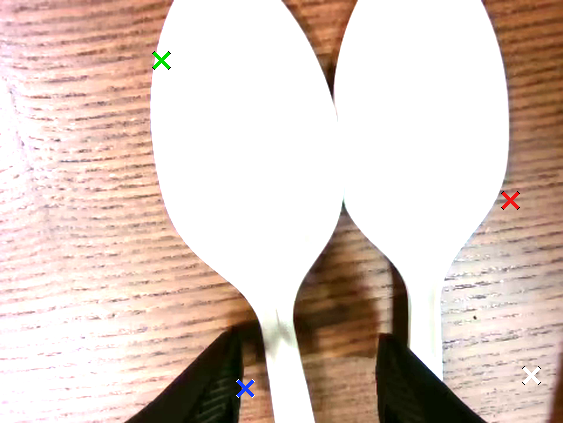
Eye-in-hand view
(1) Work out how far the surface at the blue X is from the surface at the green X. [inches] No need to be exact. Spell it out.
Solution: three inches
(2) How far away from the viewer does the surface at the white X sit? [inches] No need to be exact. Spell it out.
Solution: four inches
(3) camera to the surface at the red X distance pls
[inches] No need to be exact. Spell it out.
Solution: three inches
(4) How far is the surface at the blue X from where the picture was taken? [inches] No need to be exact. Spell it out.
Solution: four inches
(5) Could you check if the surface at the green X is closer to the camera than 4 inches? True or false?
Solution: true
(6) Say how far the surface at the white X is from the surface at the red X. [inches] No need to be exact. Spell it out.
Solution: two inches
